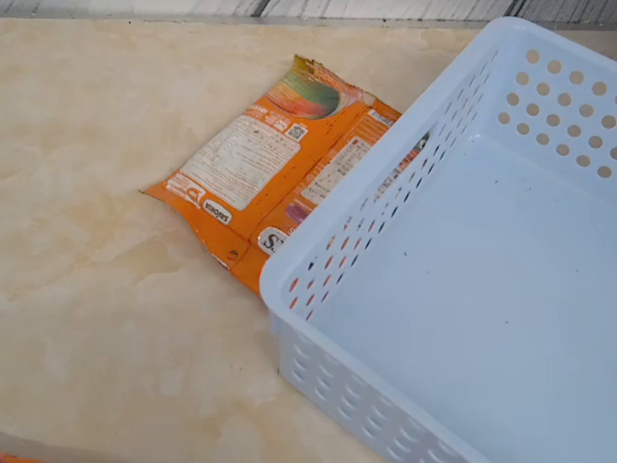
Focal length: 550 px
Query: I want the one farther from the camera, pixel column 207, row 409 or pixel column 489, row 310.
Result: Pixel column 489, row 310
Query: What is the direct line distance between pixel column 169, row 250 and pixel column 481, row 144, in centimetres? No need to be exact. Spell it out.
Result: Twenty-three centimetres
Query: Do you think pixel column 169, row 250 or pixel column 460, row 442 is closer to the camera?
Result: Pixel column 460, row 442
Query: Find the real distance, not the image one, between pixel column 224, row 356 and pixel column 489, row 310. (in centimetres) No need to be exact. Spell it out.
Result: Sixteen centimetres
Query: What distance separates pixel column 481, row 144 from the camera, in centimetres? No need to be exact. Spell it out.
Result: Forty centimetres
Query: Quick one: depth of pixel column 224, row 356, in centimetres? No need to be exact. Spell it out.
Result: Thirty centimetres
